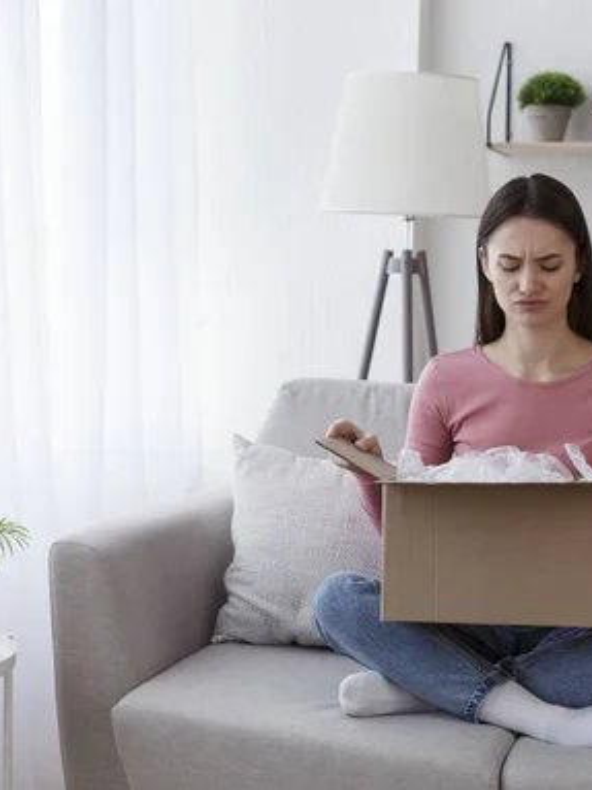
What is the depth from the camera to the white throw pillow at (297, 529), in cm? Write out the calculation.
Edges: (282, 448), (282, 645)
Real size across the line of sight ~ 30.9 cm
Size in the image = 645 - 448 = 197 px
Focal length ~ 1610 px
Depth = focal length * real size / size in the image = 1610 * 30.9 / 197 = 252.5 cm
